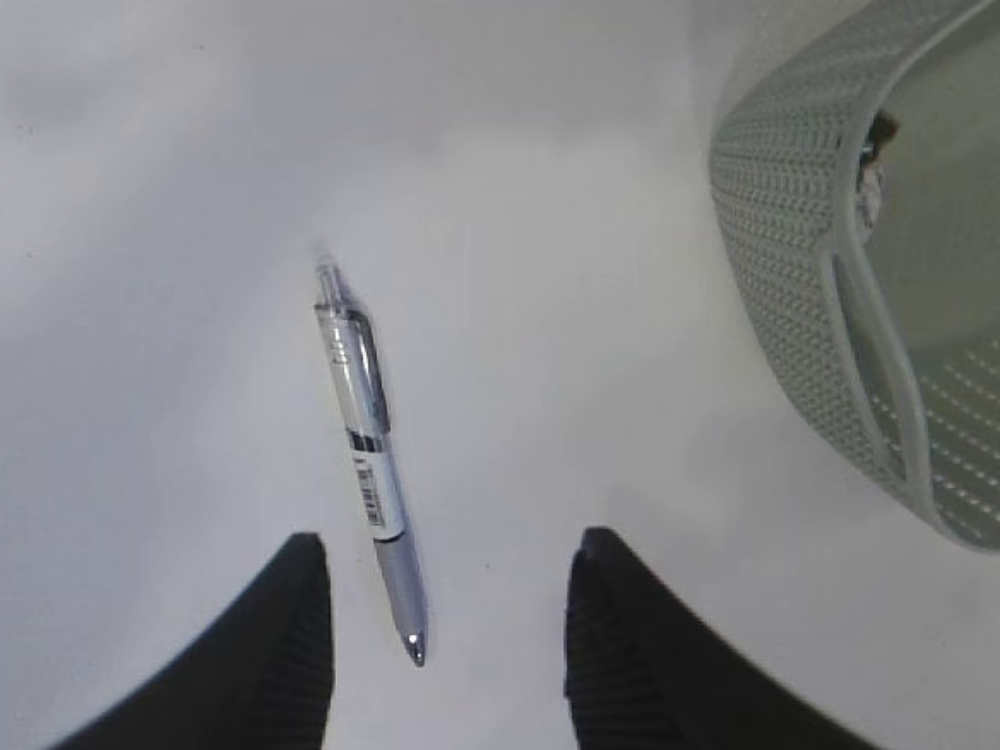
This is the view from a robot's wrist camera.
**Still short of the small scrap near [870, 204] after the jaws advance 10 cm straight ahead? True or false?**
True.

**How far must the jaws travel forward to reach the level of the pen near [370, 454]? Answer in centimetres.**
14.3

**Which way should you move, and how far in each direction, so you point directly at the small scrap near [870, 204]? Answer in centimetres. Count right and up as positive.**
(14.7, 0.8)

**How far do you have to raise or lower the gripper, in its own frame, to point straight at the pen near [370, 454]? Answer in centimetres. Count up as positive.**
-6.5

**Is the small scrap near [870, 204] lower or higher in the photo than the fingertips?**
Higher.

